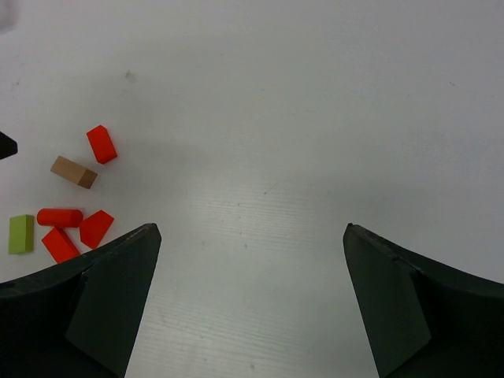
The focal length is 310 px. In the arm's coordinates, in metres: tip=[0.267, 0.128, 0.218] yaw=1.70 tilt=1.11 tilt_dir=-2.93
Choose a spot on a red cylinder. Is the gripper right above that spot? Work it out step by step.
Red cylinder: at (61, 218)
Going straight down, the gripper lands at: (280, 252)
Error right in the image ~ -0.276 m
Error up in the image ~ 0.042 m
Image right, in the arm's axes = (cos(yaw), sin(yaw)) = (cos(1.70), sin(1.70)) = (-0.129, 0.992)
Image up, in the arm's axes = (-sin(yaw), cos(yaw)) = (-0.992, -0.129)
Move = error right * image right + error up * image up = -0.276 * (-0.129, 0.992) + 0.042 * (-0.992, -0.129) = (-0.006, -0.279) m
Goal = tip + move = (0.267, 0.128) + (-0.006, -0.279) = (0.261, -0.151) m
Distance to move = sqrt((-0.006)**2 + (-0.279)**2) = 0.279 m
Lined up (within 0.02 m)? 0.279 >= 0.02, so no
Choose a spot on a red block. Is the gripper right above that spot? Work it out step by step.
Red block: at (98, 137)
Going straight down, the gripper lands at: (280, 252)
Error right in the image ~ -0.246 m
Error up in the image ~ 0.155 m
Image right, in the arm's axes = (cos(yaw), sin(yaw)) = (cos(1.70), sin(1.70)) = (-0.129, 0.992)
Image up, in the arm's axes = (-sin(yaw), cos(yaw)) = (-0.992, -0.129)
Move = error right * image right + error up * image up = -0.246 * (-0.129, 0.992) + 0.155 * (-0.992, -0.129) = (-0.122, -0.264) m
Goal = tip + move = (0.267, 0.128) + (-0.122, -0.264) = (0.145, -0.136) m
Distance to move = sqrt((-0.122)**2 + (-0.264)**2) = 0.291 m
Lined up (within 0.02 m)? 0.291 >= 0.02, so no
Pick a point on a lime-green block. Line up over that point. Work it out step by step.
Lime-green block: at (21, 224)
Going straight down, the gripper lands at: (280, 252)
Error right in the image ~ -0.344 m
Error up in the image ~ 0.036 m
Image right, in the arm's axes = (cos(yaw), sin(yaw)) = (cos(1.70), sin(1.70)) = (-0.129, 0.992)
Image up, in the arm's axes = (-sin(yaw), cos(yaw)) = (-0.992, -0.129)
Move = error right * image right + error up * image up = -0.344 * (-0.129, 0.992) + 0.036 * (-0.992, -0.129) = (0.009, -0.346) m
Goal = tip + move = (0.267, 0.128) + (0.009, -0.346) = (0.276, -0.218) m
Distance to move = sqrt(0.009**2 + (-0.346)**2) = 0.346 m
Lined up already (within 0.02 m)? 0.346 >= 0.02, so no
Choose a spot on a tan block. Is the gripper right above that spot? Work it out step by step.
Tan block: at (64, 167)
Going straight down, the gripper lands at: (280, 252)
Error right in the image ~ -0.281 m
Error up in the image ~ 0.109 m
Image right, in the arm's axes = (cos(yaw), sin(yaw)) = (cos(1.70), sin(1.70)) = (-0.129, 0.992)
Image up, in the arm's axes = (-sin(yaw), cos(yaw)) = (-0.992, -0.129)
Move = error right * image right + error up * image up = -0.281 * (-0.129, 0.992) + 0.109 * (-0.992, -0.129) = (-0.072, -0.293) m
Goal = tip + move = (0.267, 0.128) + (-0.072, -0.293) = (0.195, -0.165) m
Distance to move = sqrt((-0.072)**2 + (-0.293)**2) = 0.302 m
Lined up (within 0.02 m)? 0.302 >= 0.02, so no
